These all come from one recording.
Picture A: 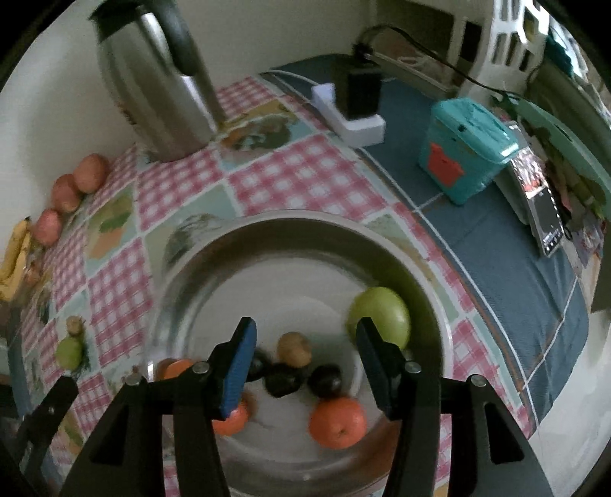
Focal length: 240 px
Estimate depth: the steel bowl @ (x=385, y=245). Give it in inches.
6.2 inches
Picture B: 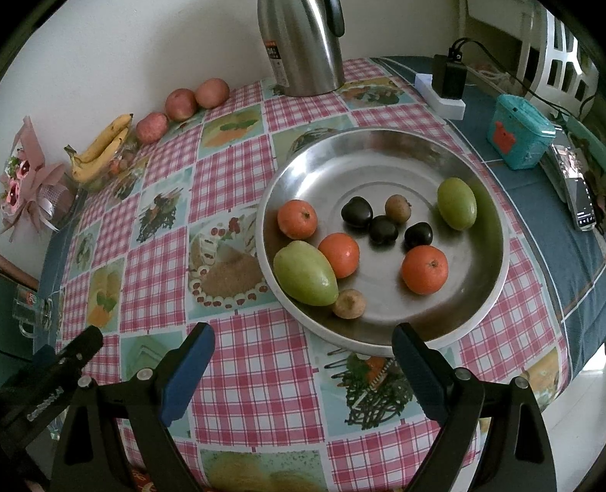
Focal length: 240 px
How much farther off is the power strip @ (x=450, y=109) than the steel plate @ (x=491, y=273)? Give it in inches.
4.2 inches
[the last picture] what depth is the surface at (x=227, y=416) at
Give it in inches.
6.2 inches
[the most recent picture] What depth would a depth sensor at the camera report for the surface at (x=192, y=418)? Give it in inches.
6.3 inches
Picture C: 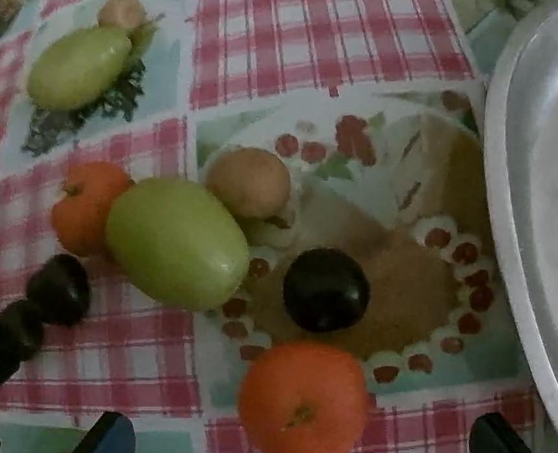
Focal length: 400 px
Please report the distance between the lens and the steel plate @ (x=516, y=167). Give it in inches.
4.8 inches
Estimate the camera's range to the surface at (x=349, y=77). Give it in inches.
6.2 inches
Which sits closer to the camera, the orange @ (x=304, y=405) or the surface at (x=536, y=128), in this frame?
the orange @ (x=304, y=405)
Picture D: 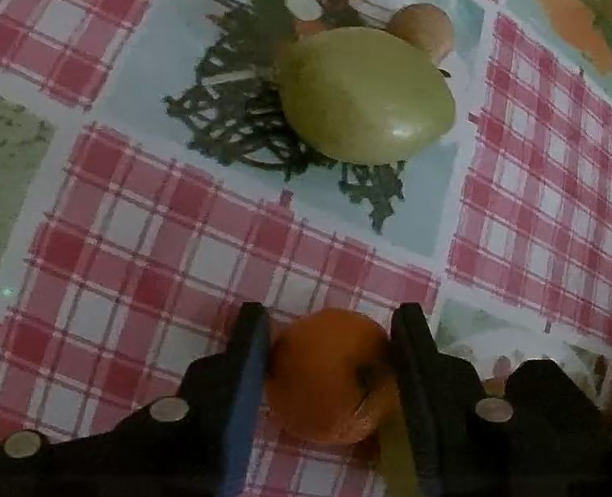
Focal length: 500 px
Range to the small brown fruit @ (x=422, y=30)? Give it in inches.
5.7 inches
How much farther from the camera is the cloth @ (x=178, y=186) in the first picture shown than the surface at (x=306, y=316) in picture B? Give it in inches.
3.3 inches
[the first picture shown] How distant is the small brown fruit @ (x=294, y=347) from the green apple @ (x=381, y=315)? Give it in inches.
2.4 inches
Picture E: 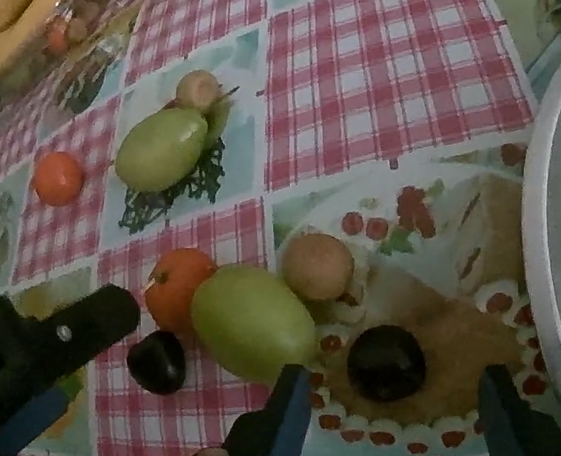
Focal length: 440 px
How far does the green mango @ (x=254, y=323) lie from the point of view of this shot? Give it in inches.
5.7 inches
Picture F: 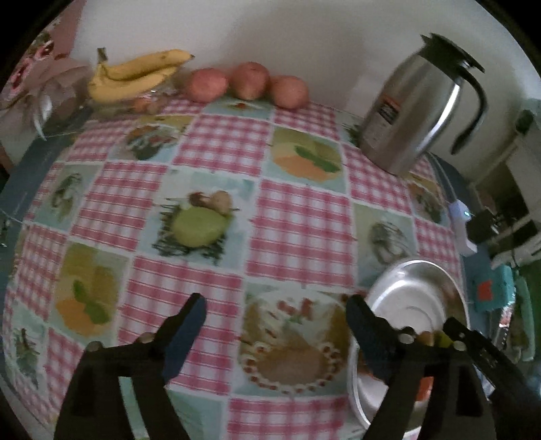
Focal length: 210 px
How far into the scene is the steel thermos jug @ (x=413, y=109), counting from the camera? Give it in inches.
8.2 inches
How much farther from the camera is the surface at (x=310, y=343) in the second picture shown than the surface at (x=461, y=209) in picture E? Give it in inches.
1.0 inches
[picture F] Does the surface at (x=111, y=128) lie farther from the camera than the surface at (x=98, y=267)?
yes
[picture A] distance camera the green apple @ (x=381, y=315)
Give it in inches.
5.5 inches
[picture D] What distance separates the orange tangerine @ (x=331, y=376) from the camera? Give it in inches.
4.5 inches
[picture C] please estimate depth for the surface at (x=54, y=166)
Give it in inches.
6.9 inches
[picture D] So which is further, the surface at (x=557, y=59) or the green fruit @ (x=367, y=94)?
the surface at (x=557, y=59)
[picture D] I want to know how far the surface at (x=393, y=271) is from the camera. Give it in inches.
6.2 inches
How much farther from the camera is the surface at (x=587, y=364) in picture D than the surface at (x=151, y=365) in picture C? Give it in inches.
2.3 inches
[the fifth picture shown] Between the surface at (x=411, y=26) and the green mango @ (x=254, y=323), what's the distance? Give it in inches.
6.2 inches
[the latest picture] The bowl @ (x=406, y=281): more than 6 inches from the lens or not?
yes
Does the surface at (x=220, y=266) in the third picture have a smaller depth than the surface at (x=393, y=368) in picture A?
no
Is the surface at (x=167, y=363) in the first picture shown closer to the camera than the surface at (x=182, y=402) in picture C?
no
